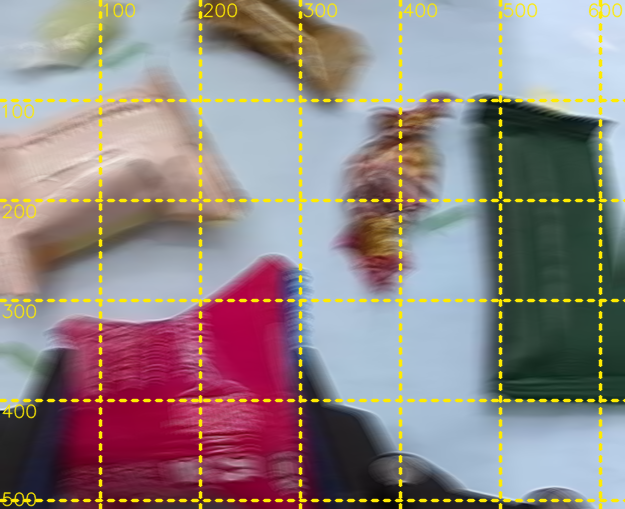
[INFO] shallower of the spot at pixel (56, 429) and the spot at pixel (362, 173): the spot at pixel (56, 429)
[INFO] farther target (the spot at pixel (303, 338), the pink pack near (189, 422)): the spot at pixel (303, 338)
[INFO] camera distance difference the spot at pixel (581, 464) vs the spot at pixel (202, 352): 48 millimeters
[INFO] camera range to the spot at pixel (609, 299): 150 millimeters
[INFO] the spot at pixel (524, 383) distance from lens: 140 millimeters
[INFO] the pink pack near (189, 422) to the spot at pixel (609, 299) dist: 128 millimeters
